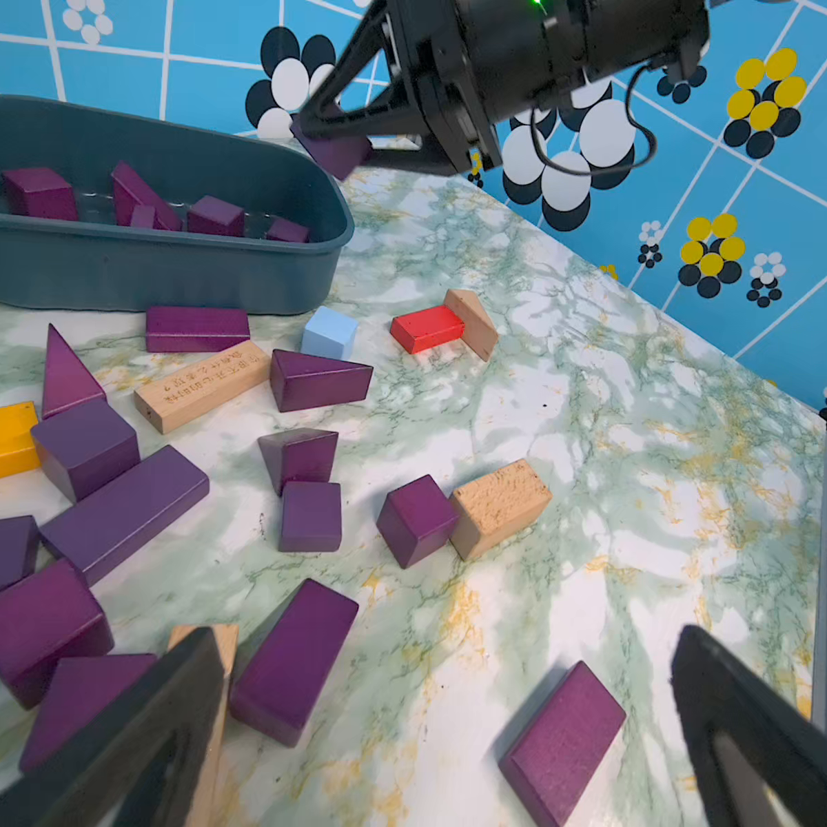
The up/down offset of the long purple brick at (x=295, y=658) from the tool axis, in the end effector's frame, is 3.5 inches down.
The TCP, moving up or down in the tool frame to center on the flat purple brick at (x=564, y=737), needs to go 5.2 inches down.
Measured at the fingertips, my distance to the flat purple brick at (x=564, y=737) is 6.0 inches.
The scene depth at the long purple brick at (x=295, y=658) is 7.4 inches.
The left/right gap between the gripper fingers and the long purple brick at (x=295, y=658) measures 2.3 inches to the left.
